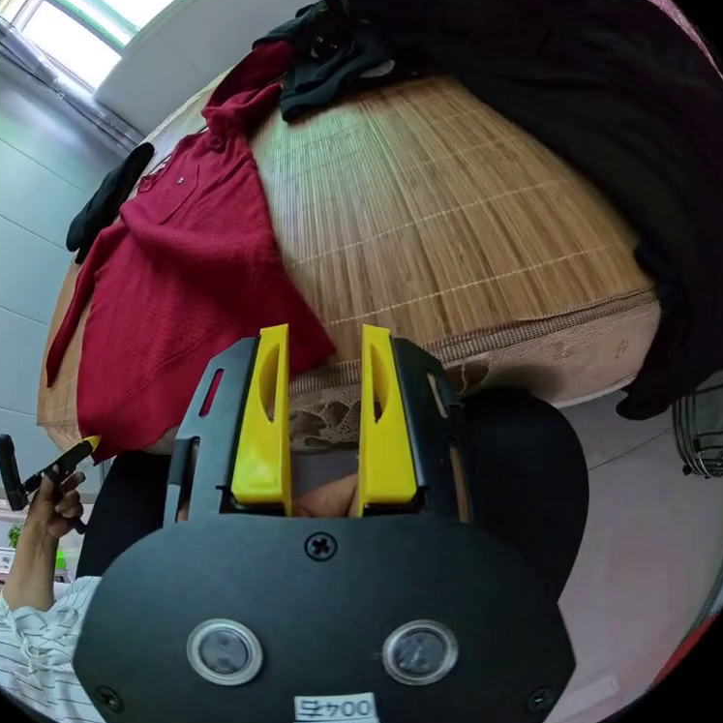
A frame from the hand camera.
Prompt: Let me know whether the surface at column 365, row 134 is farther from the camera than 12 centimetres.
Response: Yes.

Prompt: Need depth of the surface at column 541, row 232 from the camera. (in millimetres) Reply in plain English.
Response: From where the picture was taken, the surface at column 541, row 232 is about 186 millimetres away.

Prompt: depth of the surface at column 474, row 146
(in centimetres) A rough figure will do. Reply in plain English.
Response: The surface at column 474, row 146 sits 23 centimetres from the camera.

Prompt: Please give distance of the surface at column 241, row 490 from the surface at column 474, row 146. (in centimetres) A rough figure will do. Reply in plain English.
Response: Measured point to point, the surface at column 241, row 490 and the surface at column 474, row 146 are 35 centimetres apart.

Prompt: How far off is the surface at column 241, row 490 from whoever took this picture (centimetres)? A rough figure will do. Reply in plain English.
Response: The distance between the lens and the surface at column 241, row 490 is 6 centimetres.

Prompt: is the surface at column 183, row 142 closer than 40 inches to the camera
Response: Yes.

